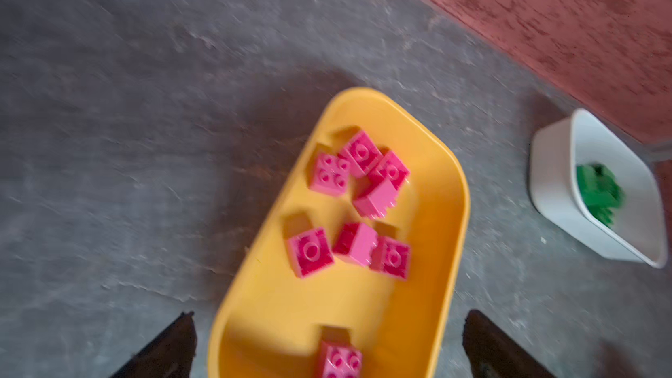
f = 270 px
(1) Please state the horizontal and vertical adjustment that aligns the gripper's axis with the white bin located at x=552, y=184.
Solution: You'd move 31.4 cm right and 9.7 cm down.
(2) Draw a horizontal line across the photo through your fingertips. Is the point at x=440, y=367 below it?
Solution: Yes.
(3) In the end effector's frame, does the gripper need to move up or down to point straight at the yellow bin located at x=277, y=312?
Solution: Shift down.
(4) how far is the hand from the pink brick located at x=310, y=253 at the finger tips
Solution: Looks like 13.9 cm.
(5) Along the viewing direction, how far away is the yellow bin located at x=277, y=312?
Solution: Looks like 22.7 cm.
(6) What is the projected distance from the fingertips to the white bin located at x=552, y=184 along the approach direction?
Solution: 26.6 cm from the fingertips.
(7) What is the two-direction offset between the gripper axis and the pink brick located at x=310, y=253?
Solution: Move 1.5 cm left and 7.4 cm down.
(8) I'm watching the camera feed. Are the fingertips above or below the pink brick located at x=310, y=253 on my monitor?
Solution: The fingertips appear below the pink brick located at x=310, y=253 in the camera image.
